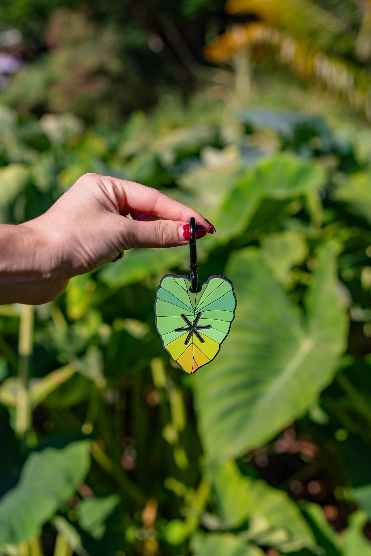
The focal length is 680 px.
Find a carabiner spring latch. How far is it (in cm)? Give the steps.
Pixel: (193, 256)
Edges: (192, 216), (194, 293)
Span in pixels = √((194 − 192)² + (293 − 216)²) = 77 px
True span ≈ 5.5 cm
Depth = focal length × true span ÷ span in pixels = 680 × 5.5 ÷ 77 = 48.6 cm
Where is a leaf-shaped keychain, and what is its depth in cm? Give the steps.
Pixel: (193, 313)
Edges: (190, 373), (193, 218)
Span in pixels = √((193 − 190)² + (373 − 218)²) = 155 px
True span ≈ 11.3 cm
Depth = focal length × true span ÷ span in pixels = 680 × 11.3 ÷ 155 = 49.6 cm
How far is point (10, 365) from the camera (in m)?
1.133
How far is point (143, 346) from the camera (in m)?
0.923
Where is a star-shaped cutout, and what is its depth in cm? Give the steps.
Pixel: (192, 328)
Edges: (176, 328), (204, 340)
Span in pixels = √((204 − 176)² + (340 − 328)²) = 30 px
True span ≈ 2.2 cm
Depth = focal length × true span ÷ span in pixels = 680 × 2.2 ÷ 30 = 49.9 cm
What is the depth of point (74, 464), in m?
0.836
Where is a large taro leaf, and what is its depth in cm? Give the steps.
Pixel: (269, 356)
Edges: (219, 458), (327, 243)
Span in pixels = √((327 − 219)² + (458 − 243)²) = 241 px
True span ≈ 32.0 cm
Depth = focal length × true span ÷ span in pixels = 680 × 32.0 ÷ 241 = 90.3 cm
